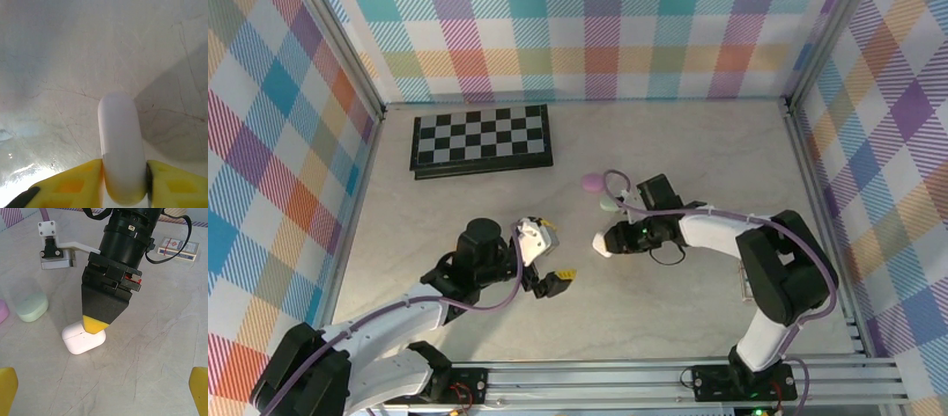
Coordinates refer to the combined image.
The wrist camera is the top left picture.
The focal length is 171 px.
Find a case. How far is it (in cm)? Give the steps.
Pixel: (120, 142)
Edges: (101, 151), (143, 145)
Apparent size = √((143 − 101)² + (151 − 145)²) = 42 px
Real size ≈ 2.1 cm
Distance = focal length × real size / apparent size = 171 × 2.1 / 42 = 8.6 cm
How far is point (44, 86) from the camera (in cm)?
18.5
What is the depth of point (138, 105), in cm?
11.9
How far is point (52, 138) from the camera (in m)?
0.180
